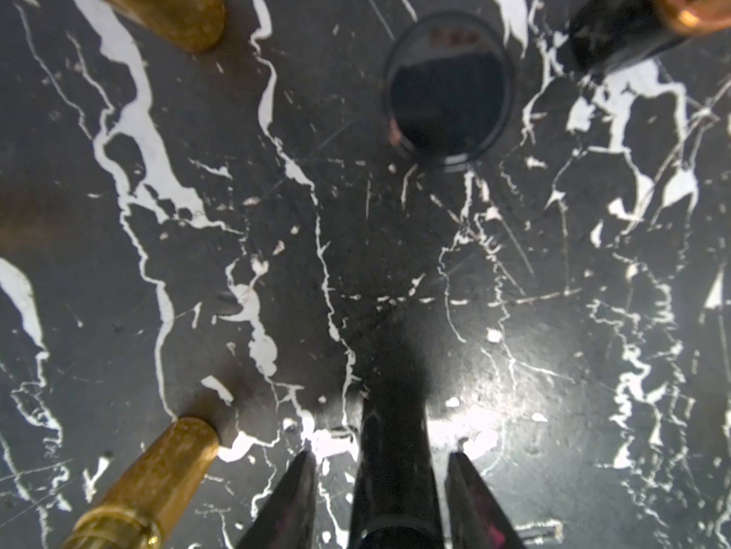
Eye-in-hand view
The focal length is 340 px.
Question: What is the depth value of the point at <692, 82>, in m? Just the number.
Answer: 0.083

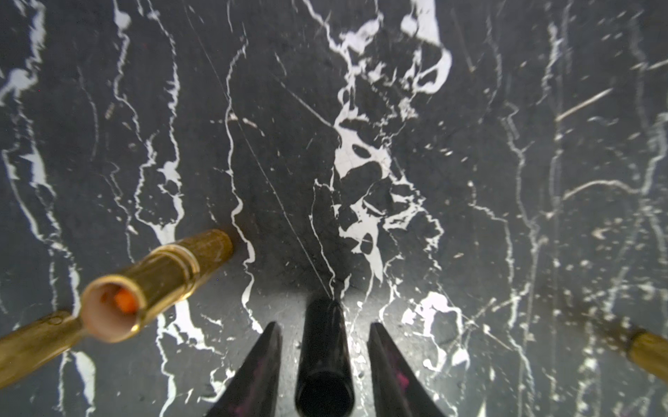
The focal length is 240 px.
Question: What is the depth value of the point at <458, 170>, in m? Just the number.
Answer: 0.116

